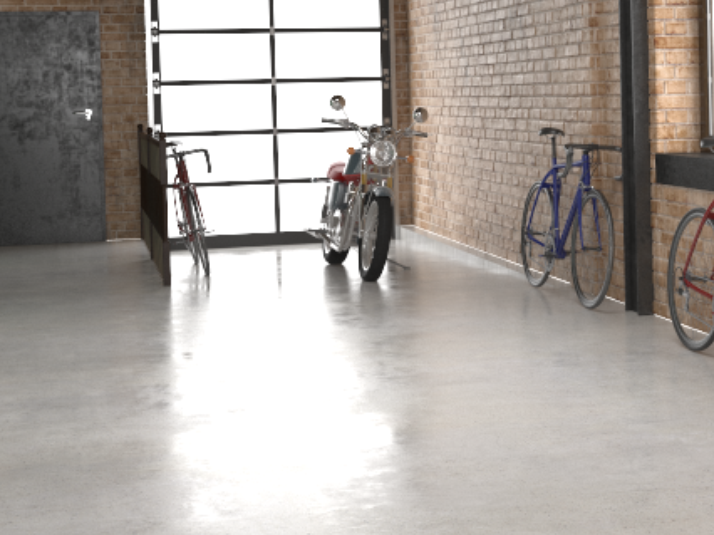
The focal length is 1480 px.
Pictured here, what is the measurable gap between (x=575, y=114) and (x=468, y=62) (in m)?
2.90

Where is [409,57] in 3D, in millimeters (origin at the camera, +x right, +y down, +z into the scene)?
(500, -2004, 14155)

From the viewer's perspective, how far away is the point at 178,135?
1401 centimetres

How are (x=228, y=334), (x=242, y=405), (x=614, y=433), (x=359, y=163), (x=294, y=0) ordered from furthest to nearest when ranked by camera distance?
(x=294, y=0), (x=359, y=163), (x=228, y=334), (x=242, y=405), (x=614, y=433)

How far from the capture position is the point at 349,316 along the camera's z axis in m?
8.73

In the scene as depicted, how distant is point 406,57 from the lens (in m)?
14.3

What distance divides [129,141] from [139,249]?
51.9 inches

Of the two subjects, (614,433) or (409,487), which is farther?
(614,433)

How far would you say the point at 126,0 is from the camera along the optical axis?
45.2 ft

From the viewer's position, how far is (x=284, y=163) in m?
14.2

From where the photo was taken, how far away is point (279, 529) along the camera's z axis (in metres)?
4.55

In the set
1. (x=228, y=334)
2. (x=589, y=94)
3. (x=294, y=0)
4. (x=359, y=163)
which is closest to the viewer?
(x=228, y=334)

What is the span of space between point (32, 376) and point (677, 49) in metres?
3.78

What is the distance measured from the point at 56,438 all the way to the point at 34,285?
16.4 ft

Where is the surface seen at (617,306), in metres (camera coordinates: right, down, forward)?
(1.53, 0.23, 8.68)

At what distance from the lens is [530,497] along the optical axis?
4734mm

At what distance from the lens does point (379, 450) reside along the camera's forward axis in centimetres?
546

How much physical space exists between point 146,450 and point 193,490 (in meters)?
0.65

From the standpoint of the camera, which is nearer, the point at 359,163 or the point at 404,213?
the point at 359,163

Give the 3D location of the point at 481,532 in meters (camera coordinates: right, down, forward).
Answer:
(0.37, 0.77, 4.40)

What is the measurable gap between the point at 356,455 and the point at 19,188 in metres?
8.98

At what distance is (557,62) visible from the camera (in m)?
9.72

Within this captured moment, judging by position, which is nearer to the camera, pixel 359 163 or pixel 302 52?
pixel 359 163
